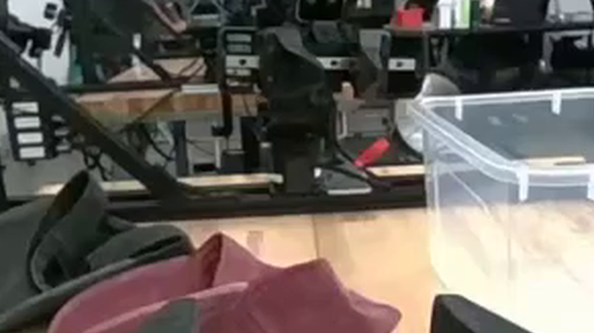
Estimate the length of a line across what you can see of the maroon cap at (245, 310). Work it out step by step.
Actual size ≈ 24.8 cm
Endpoints: (67, 305), (399, 315)
Size in pixels = √((399 − 67)² + (315 − 305)²) = 332 px
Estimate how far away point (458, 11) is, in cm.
445.5
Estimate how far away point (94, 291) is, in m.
0.518
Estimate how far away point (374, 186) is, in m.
0.801
